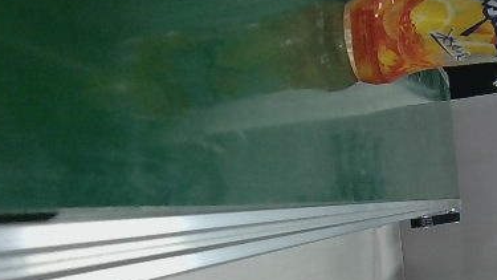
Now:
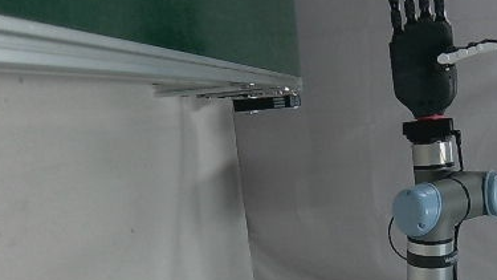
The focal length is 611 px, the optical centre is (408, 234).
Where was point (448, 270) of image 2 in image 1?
out of view
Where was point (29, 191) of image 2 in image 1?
out of view
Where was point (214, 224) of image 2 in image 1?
out of view
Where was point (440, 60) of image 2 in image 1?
out of view
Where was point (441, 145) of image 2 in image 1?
out of view
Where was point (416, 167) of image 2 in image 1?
out of view
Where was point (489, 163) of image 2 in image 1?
out of view
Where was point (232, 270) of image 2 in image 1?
out of view
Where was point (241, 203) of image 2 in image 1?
out of view
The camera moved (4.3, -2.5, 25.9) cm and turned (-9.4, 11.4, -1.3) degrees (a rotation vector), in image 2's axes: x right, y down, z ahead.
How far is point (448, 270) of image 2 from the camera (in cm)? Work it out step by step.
In image 1: out of view, so can't triangulate
Depth ≈ 97.6 cm
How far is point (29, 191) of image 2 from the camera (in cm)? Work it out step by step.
In image 1: out of view, so can't triangulate
Depth ≈ 59.1 cm
